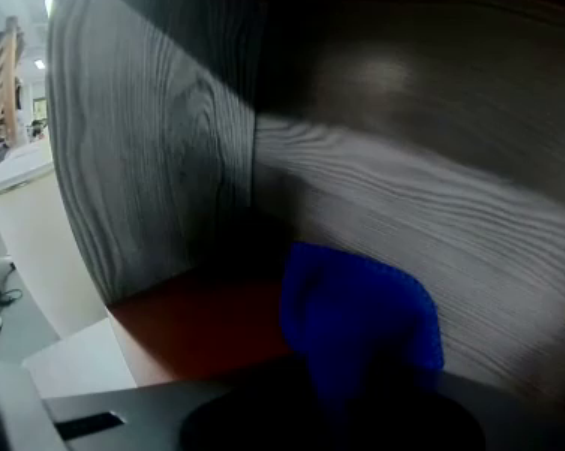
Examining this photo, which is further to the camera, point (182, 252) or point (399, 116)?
point (182, 252)

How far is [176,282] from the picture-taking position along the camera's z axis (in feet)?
0.57

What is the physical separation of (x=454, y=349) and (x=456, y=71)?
0.496ft

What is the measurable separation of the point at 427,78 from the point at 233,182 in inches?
5.93

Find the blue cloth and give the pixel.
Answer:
(364,316)

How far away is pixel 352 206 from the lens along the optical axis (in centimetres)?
13.0

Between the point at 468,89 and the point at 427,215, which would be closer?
the point at 468,89

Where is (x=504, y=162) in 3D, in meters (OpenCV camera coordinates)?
(0.090, -0.030, 0.065)

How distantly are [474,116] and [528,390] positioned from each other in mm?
159

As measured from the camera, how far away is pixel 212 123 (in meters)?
0.15

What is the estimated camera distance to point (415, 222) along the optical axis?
103 mm

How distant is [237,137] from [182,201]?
0.06 metres

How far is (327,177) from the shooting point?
0.14m

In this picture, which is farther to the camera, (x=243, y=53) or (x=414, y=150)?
(x=243, y=53)

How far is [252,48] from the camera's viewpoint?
145mm

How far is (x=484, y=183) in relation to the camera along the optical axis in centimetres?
7.3

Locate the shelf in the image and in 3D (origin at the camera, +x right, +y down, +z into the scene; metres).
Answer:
[462,195], at (0.081, -0.016, 0.082)

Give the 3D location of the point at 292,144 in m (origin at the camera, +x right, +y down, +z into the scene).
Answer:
(0.006, -0.056, 0.155)

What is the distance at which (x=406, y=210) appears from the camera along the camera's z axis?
0.10m
